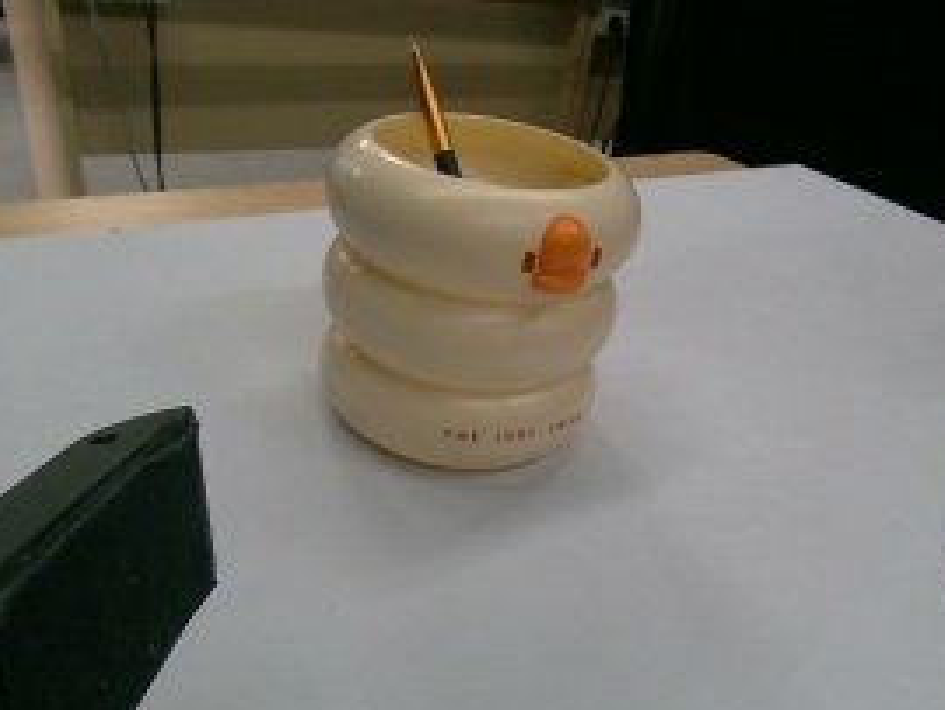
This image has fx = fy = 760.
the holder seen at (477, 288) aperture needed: 9 centimetres
